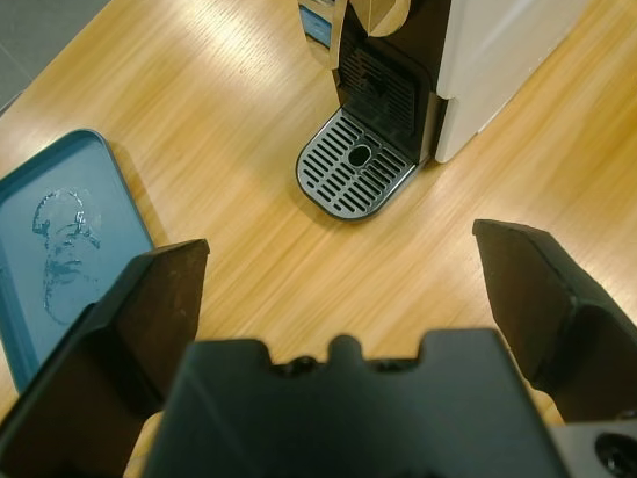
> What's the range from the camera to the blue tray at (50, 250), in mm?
Approx. 354 millimetres
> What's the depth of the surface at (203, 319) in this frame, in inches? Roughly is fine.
Approx. 12 inches
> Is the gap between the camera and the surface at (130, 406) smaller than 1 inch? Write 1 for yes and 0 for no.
0
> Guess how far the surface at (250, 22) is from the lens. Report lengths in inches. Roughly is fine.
Approx. 15 inches
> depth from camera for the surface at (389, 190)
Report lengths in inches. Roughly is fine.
Approx. 11 inches
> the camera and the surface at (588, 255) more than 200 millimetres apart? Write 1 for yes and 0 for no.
1
